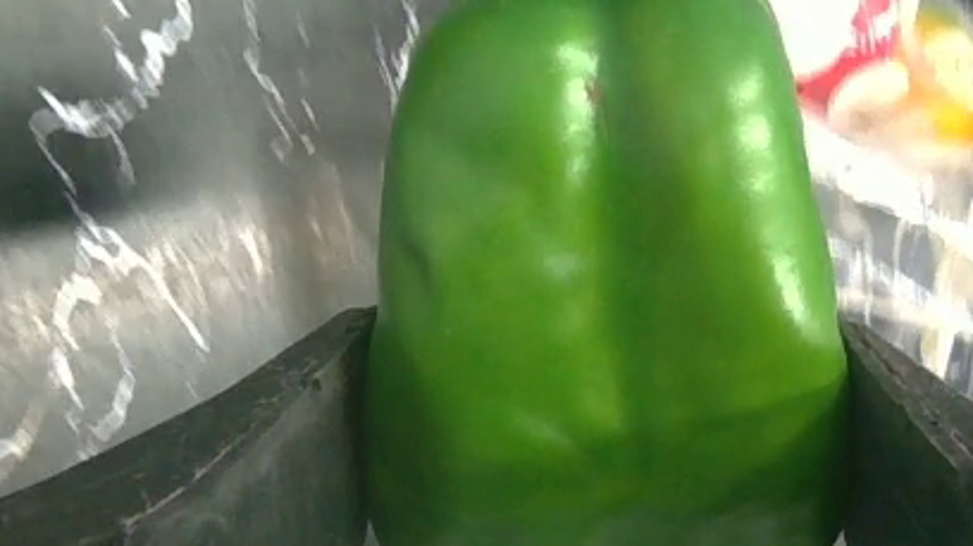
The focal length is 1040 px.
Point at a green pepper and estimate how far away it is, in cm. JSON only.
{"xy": [606, 392], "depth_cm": 11.7}
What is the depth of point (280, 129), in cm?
26.1
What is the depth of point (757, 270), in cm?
11.5
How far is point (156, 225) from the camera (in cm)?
24.3
